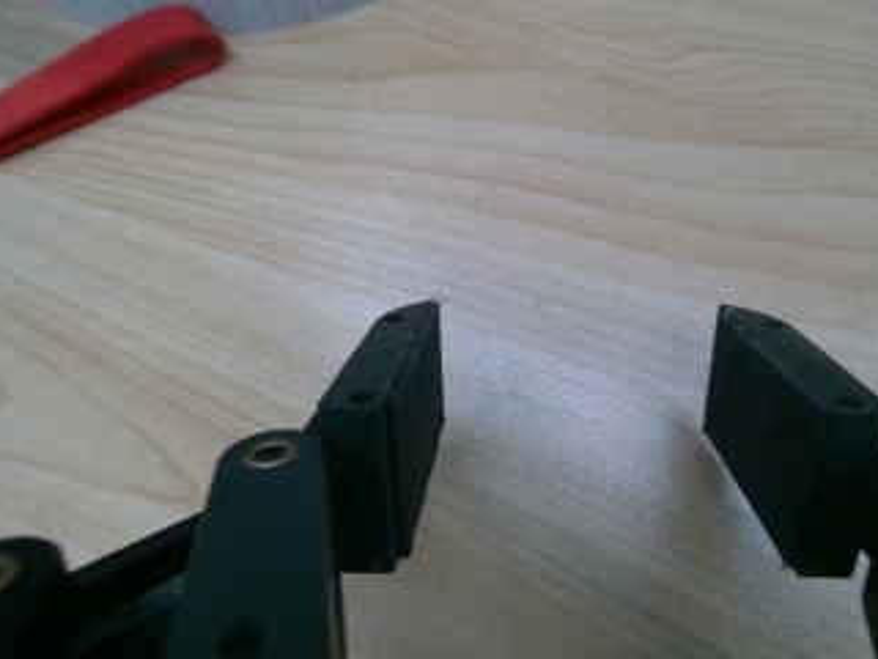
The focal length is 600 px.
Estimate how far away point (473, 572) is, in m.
0.101
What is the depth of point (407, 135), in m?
0.153
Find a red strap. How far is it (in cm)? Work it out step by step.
Position in the image: (160, 48)
Opposite edges: (60, 59), (88, 119)
Apparent span = sqrt((88 - 60)^2 + (119 - 59)^2) = 66 px
Physical span ≈ 1.6 cm
Depth = focal length * physical span / apparent span = 600 * 1.6 / 66 = 14.5 cm
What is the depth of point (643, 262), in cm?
13.3
